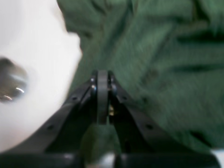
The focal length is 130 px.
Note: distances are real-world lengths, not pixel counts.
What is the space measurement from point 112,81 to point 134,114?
0.123 ft

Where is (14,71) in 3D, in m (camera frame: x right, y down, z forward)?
(-0.149, -0.019, 0.181)

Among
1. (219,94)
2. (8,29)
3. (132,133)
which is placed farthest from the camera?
(8,29)

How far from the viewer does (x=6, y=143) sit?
174 millimetres

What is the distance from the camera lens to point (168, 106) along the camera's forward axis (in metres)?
0.153

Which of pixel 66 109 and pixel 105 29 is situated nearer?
pixel 66 109

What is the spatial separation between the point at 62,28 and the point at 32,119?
15.8cm

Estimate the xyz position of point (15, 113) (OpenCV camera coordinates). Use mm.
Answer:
(-151, 46, 185)

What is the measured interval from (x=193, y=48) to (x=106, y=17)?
132 millimetres

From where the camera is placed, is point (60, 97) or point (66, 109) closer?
point (66, 109)

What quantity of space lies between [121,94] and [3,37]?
0.282m

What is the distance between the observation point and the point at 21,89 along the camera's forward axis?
194 mm

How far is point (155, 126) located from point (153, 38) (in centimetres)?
14.8

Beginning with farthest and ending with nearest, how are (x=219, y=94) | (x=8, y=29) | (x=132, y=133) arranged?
(x=8, y=29)
(x=219, y=94)
(x=132, y=133)

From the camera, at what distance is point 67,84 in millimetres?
185

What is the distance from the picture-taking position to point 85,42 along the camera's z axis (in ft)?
0.649

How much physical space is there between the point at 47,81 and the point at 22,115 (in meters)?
0.063

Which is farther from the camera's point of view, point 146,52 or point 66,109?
point 146,52

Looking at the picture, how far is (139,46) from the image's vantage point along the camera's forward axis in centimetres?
18.4

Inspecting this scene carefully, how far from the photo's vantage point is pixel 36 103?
0.184 metres

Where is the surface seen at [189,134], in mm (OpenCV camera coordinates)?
(86, 56, 148)

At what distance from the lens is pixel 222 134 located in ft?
0.461

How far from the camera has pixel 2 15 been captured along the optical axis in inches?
9.81
